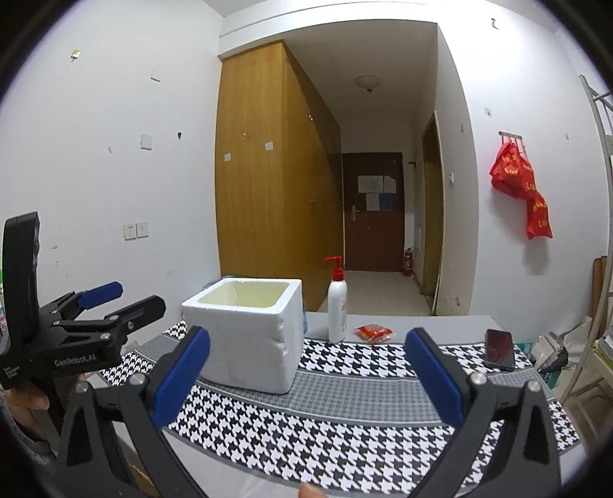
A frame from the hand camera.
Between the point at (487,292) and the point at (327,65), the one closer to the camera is the point at (487,292).
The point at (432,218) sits two hundred forty-nine centimetres from the camera.
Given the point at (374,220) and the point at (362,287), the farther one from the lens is the point at (374,220).
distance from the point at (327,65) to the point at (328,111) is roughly one hundred two centimetres
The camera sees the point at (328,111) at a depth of two hundred seventy-five centimetres.
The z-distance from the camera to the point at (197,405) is thirty-one centimetres.
